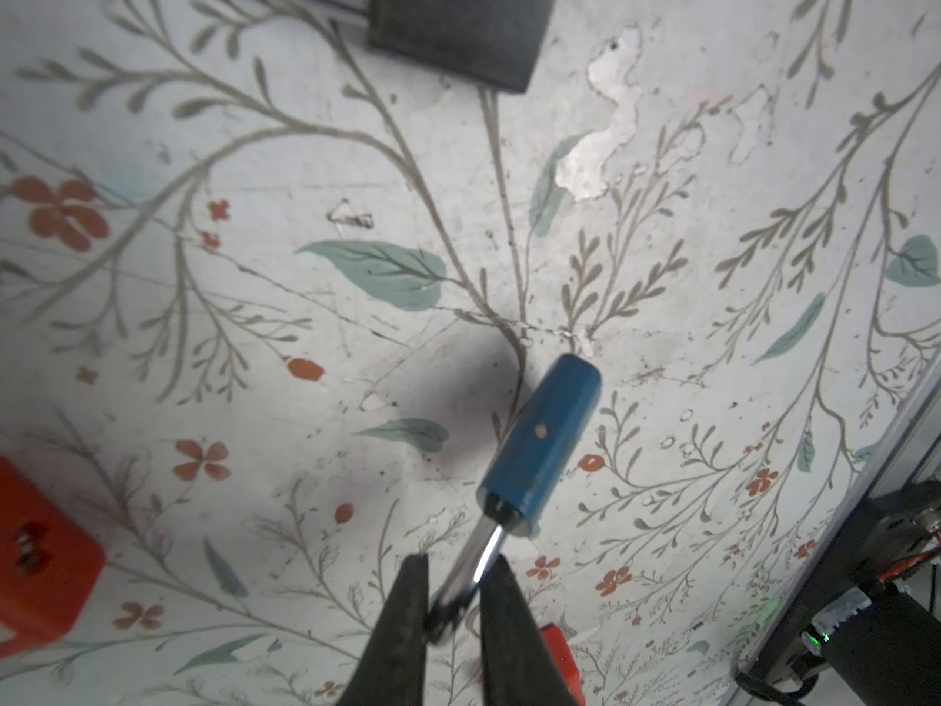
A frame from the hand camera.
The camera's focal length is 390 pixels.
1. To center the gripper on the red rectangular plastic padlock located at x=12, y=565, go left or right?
Left.
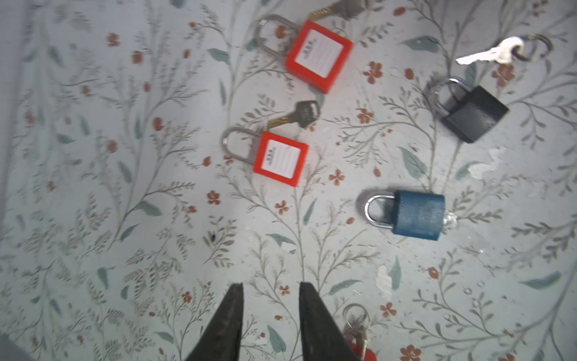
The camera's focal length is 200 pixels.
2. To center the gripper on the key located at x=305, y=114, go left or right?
Right.
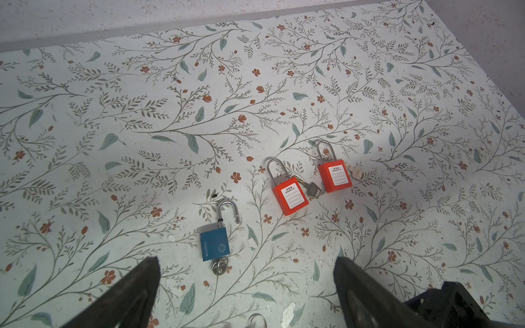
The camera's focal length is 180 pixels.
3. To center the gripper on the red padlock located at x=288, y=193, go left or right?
Right.
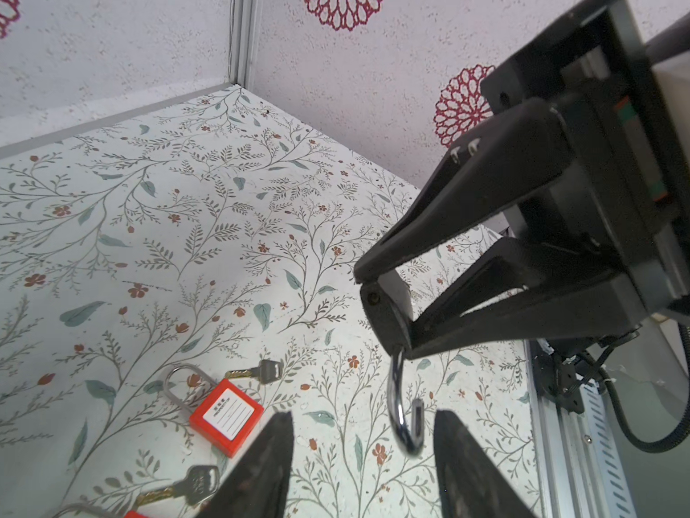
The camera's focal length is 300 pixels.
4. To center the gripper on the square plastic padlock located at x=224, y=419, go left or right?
Left.
